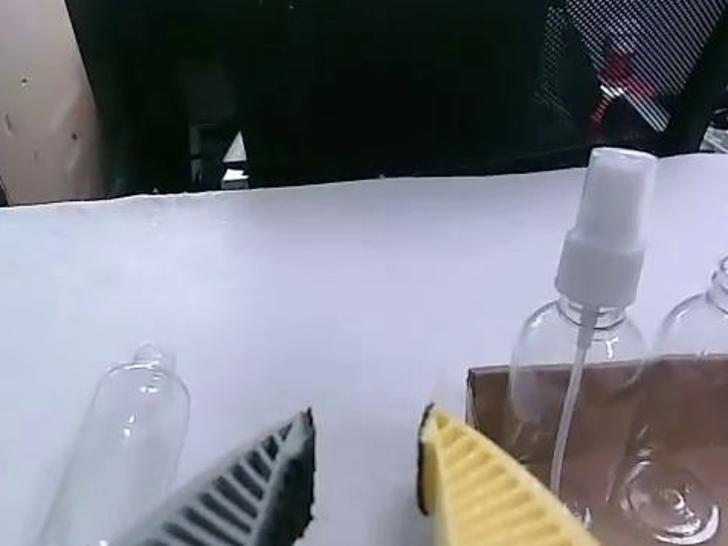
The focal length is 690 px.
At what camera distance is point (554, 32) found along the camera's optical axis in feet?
1.849

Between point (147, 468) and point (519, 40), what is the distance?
1.457 ft

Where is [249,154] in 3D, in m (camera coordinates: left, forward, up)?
(0.111, 0.669, 0.114)

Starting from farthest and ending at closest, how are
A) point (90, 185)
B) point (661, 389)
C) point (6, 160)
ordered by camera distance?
1. point (90, 185)
2. point (6, 160)
3. point (661, 389)

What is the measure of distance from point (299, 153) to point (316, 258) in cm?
26.3

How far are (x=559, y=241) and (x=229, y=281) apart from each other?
20.0 centimetres

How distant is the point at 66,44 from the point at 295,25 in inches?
33.62

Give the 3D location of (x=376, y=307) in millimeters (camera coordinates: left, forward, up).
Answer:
(-7, 378, -19)

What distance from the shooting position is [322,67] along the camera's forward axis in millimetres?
589

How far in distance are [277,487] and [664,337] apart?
15.9 centimetres

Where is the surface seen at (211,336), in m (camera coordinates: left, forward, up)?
(0.080, 0.362, -0.033)

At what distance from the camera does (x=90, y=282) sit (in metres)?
0.404

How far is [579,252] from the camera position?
192 millimetres

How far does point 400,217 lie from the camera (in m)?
0.451

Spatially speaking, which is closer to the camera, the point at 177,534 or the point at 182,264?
the point at 177,534

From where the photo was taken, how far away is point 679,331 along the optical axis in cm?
21.6

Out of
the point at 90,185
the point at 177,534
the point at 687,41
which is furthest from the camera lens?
the point at 90,185

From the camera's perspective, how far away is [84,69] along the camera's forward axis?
1.314 metres

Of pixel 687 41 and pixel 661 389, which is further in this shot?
pixel 687 41

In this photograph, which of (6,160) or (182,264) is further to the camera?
(6,160)

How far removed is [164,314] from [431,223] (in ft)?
0.578

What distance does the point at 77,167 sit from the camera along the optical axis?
1234 millimetres

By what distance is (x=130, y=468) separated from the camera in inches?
11.37
